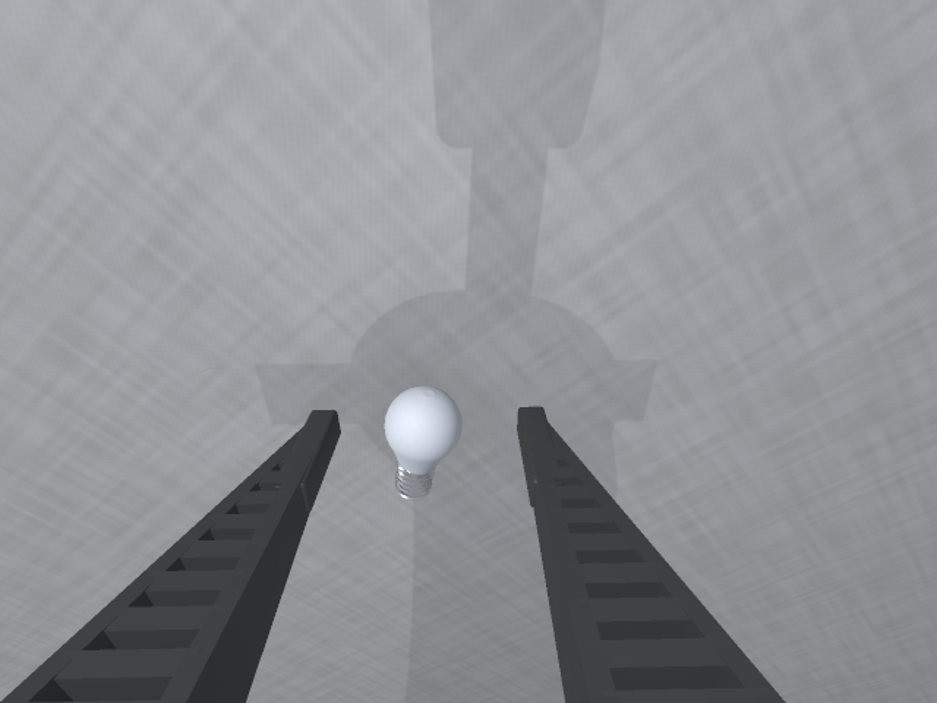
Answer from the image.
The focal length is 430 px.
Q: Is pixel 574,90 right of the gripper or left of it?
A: Right.
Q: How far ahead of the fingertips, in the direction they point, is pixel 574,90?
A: ~1.7 centimeters.
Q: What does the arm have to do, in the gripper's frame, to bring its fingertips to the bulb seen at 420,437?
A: Left: 0.2 centimeters, then down: 0.3 centimeters, then back: 0.3 centimeters.
